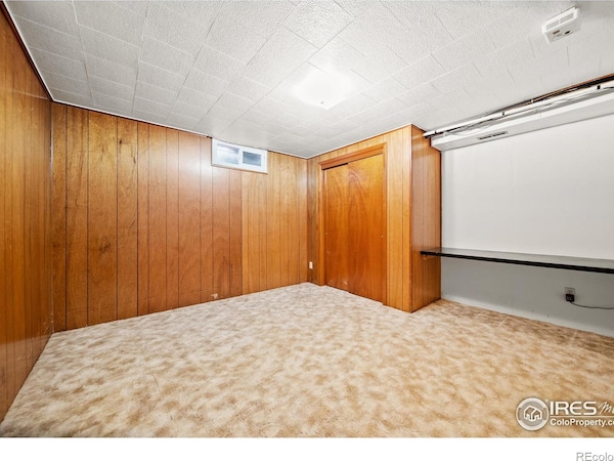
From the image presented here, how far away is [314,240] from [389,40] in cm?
335

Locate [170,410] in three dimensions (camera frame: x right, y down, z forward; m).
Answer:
(-0.83, 1.09, 1.52)

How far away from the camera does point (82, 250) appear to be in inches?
110

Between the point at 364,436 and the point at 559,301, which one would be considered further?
the point at 559,301

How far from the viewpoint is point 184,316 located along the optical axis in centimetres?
311

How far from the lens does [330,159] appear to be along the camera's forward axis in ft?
14.0

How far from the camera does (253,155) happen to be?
162 inches

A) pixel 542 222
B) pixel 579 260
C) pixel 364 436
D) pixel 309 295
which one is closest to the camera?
pixel 364 436

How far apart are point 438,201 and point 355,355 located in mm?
2647

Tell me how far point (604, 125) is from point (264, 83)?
11.2 ft

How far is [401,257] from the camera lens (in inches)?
125

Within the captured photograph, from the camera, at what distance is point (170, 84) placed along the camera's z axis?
2.29m

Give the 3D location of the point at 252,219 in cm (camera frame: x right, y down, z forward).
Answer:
(-90, -18, 411)

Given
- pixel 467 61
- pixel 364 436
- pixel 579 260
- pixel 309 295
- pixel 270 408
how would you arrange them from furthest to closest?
pixel 309 295, pixel 579 260, pixel 467 61, pixel 270 408, pixel 364 436

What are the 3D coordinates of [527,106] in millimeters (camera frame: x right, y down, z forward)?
(2254, -1268, 2428)

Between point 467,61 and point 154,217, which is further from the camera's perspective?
point 154,217

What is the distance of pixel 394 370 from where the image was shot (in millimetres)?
1884

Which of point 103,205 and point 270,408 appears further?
point 103,205

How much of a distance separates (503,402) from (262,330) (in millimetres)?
2070

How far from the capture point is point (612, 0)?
134cm

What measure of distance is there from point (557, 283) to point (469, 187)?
4.82ft

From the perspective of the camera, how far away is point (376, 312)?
3.11m

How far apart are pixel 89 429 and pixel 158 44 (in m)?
2.46
